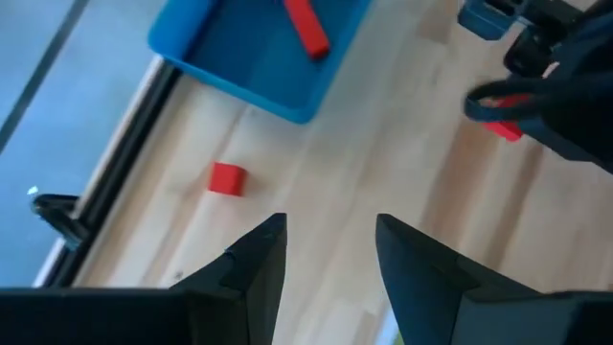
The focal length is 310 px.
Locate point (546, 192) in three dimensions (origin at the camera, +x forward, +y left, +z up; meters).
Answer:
(0.303, -0.235, -0.017)

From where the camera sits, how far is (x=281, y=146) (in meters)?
0.345

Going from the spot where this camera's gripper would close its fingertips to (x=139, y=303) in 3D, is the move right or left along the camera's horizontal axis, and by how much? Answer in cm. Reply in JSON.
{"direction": "left", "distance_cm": 2.9}

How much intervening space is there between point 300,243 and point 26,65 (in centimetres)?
189.0

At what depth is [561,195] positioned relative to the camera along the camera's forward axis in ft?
0.987

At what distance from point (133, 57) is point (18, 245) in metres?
0.972

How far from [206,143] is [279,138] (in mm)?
85

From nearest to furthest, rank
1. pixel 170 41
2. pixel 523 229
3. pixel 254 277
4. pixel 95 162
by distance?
pixel 254 277 → pixel 523 229 → pixel 170 41 → pixel 95 162

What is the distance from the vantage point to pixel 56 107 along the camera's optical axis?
4.703ft

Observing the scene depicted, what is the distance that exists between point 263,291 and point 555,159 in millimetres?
352

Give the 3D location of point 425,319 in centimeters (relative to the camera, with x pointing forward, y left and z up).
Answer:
(7.2, -2.7, -3.4)

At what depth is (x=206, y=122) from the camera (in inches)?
14.20

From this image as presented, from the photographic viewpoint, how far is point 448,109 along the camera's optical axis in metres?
0.328

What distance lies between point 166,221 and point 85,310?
13.49 inches

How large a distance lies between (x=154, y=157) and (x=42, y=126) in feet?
4.967

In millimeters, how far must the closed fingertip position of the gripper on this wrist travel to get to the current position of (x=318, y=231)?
219

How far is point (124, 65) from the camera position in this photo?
1.418m

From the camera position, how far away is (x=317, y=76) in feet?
1.152

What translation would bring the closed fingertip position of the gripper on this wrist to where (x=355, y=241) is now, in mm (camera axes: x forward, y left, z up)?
(209, -38, -49)

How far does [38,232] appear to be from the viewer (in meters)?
1.346

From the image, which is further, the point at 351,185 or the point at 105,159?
the point at 105,159

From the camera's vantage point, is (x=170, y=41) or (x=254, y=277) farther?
(x=170, y=41)

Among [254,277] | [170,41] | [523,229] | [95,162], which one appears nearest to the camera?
[254,277]

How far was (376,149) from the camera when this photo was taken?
33.1 cm

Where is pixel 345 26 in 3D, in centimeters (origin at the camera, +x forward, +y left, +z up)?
(35.7, -4.3, 17.2)

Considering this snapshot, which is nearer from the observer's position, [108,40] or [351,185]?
[351,185]

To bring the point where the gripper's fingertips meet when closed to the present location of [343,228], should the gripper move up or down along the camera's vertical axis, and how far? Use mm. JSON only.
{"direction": "down", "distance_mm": 36}
